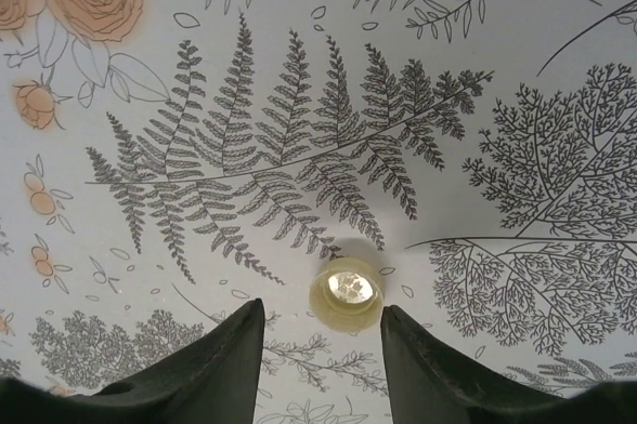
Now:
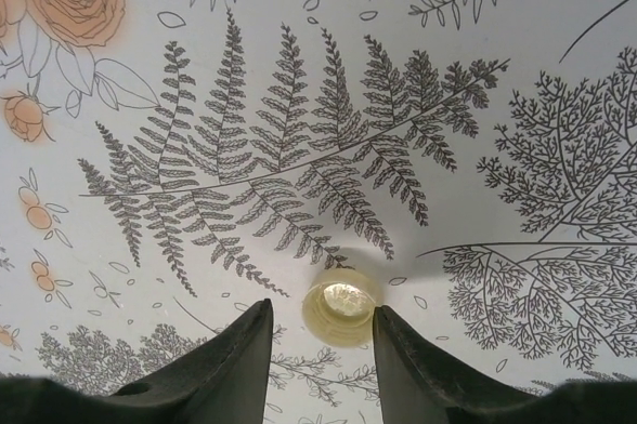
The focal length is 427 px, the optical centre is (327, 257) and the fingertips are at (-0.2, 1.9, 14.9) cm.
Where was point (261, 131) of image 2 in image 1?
[266, 127]
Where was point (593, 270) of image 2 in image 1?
[563, 264]
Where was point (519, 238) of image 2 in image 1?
[499, 233]
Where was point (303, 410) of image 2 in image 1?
[293, 395]
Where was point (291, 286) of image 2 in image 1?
[286, 275]
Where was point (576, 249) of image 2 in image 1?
[549, 244]
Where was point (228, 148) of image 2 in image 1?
[233, 142]
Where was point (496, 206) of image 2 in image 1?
[479, 202]
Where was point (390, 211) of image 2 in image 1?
[382, 205]
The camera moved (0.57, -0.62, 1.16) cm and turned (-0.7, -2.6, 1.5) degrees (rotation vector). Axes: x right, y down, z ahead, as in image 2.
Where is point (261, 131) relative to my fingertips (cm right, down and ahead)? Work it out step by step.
Match in image 1: (266, 127)
Lens distortion: small
Without the rotation = (266, 127) rotated by (0.7, 2.6, -1.5) degrees = (282, 123)
Parallax in x = 282 - 261 = 21 px
Pixels from centre = 282 - 327 = -45 px
Depth = (focal length * move right - pixels from centre * move ahead) / parallax = (427 * 0.57 - (-45) * 1.16) / 21 = (243.39 - (-52.2)) / 21 = 295.59 / 21 = 14.1 cm
Right of the camera = (x - centre x) * depth / focal length = (261 - 327) * 14.1 / 427 = -2.2 cm
Down from the camera = (y - centre y) * depth / focal length = (131 - 257) * 14.1 / 427 = -4.2 cm
From the fingertips = (right, down, depth) - fingertips = (-2.2, -4.2, 14.1) - (-0.2, 1.9, 14.9) = (-2.0, -6.1, -0.8) cm
Is that point where the fingertips would close? no
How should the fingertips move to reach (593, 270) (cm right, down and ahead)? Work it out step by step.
Match in image 1: (563, 264)
Lens distortion: small
Without the rotation = (563, 264) rotated by (0.7, 2.6, -1.5) degrees = (589, 252)
Parallax in y = 252 - 270 = -18 px
Pixels from centre = 252 - 257 = -5 px
Depth = (focal length * move down - pixels from centre * move ahead) / parallax = (427 * (-0.62) - (-5) * 1.16) / (-18) = (-264.74 - (-5.8)) / (-18) = -258.94 / (-18) = 14.4 cm
Right of the camera = (x - centre x) * depth / focal length = (593 - 327) * 14.4 / 427 = 9.0 cm
Down from the camera = (y - centre y) * depth / focal length = (270 - 257) * 14.4 / 427 = 0.4 cm
From the fingertips = (right, down, depth) - fingertips = (9.0, 0.4, 14.4) - (-0.2, 1.9, 14.9) = (9.2, -1.5, -0.5) cm
Is that point where the fingertips would close? no
